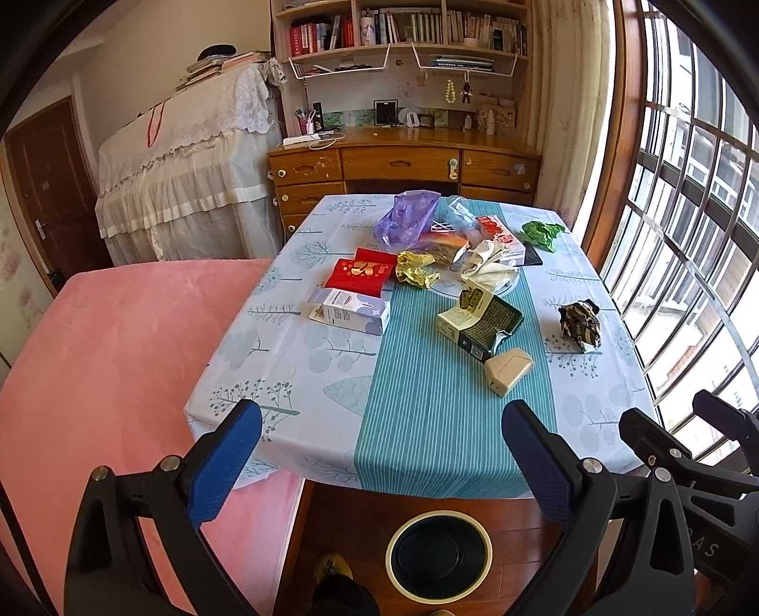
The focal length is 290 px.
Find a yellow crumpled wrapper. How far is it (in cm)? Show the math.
Location: (415, 267)
Edge pixels: (415, 286), (420, 254)
Size in pixels = sqrt((420 - 415)^2 + (286 - 254)^2) = 32 px
True size: about 5.0 cm
Distance = focal length * true size / size in pixels = 290 * 5.0 / 32 = 45.3 cm
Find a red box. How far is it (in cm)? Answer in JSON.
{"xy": [362, 272], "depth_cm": 45.2}
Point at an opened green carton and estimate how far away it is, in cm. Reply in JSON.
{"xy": [479, 320], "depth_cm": 38.3}
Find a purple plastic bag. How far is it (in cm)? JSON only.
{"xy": [406, 216], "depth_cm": 52.2}
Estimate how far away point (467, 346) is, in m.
0.36
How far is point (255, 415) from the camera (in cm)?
10.6
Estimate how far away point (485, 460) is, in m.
0.27
